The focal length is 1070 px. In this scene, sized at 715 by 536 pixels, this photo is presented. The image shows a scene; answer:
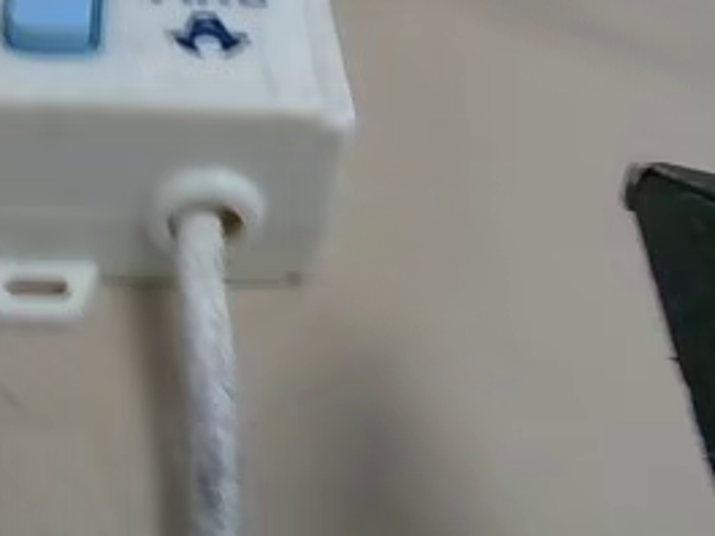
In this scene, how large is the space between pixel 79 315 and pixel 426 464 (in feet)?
0.162

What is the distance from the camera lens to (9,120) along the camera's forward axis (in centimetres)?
12.5

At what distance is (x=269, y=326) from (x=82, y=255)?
1.09 inches

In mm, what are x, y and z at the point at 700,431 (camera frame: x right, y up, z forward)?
(29, -14, 100)

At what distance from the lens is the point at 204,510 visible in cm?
12.6

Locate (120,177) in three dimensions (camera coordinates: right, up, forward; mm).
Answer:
(-30, 12, 135)

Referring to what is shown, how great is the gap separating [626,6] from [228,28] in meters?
0.106

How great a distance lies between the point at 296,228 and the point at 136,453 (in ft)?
0.120

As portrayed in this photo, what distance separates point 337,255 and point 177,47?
4.3 cm

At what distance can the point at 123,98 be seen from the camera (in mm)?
127

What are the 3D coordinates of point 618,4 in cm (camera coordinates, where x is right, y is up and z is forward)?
(5.1, 5.3, 21.8)

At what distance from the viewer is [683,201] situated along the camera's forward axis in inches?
3.89

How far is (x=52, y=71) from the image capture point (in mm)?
127

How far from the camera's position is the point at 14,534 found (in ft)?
0.403

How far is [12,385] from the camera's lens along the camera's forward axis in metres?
0.136

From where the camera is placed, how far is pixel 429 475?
0.464 ft

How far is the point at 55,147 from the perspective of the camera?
0.423ft
